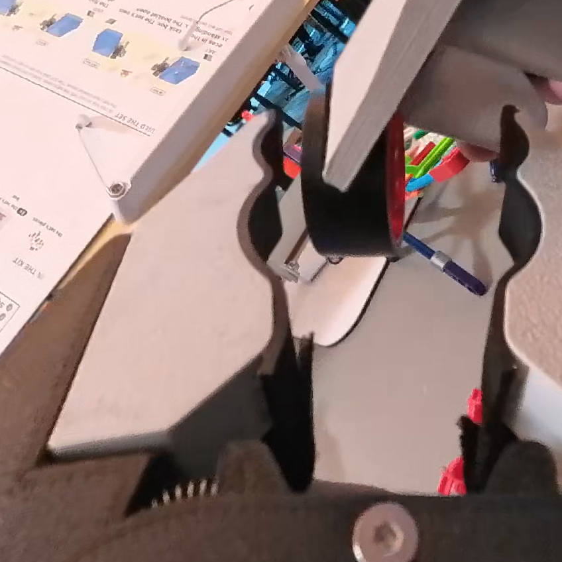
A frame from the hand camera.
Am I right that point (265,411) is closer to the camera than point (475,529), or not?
nope

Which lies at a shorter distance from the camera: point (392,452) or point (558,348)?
point (558,348)

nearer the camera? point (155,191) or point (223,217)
point (223,217)

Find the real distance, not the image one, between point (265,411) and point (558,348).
40 millimeters

